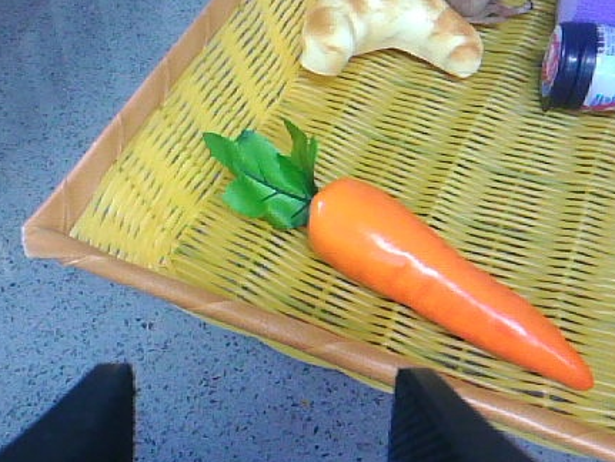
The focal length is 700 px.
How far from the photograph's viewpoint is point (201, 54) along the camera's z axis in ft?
1.116

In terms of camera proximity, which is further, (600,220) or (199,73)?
(600,220)

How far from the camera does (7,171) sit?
38.2cm

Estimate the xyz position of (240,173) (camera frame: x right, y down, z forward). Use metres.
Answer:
(-0.032, -0.027, 0.330)

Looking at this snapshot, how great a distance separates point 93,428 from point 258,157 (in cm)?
25.5

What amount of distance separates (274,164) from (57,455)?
262mm

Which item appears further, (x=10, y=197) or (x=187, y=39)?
(x=10, y=197)

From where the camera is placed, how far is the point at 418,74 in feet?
1.395

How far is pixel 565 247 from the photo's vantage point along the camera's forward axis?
14.05 inches

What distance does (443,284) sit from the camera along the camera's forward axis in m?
0.305

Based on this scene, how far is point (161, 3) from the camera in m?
0.476

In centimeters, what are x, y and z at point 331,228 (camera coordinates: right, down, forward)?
(1.1, -0.1, 31.7)

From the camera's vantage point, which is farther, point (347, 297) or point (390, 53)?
point (390, 53)

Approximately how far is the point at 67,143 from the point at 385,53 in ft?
0.643

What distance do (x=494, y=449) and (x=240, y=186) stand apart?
252mm

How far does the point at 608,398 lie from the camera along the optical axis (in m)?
0.304

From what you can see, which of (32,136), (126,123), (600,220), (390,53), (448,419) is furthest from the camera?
(390,53)

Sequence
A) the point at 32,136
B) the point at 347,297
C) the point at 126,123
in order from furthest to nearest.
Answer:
the point at 32,136 > the point at 347,297 > the point at 126,123

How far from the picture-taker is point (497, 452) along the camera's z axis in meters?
0.088

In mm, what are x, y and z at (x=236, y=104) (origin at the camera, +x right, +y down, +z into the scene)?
(-37, -66, 366)

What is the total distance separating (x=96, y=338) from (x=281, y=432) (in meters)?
0.097

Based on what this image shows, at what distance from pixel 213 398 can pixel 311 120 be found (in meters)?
0.170

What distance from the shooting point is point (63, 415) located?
0.090 meters
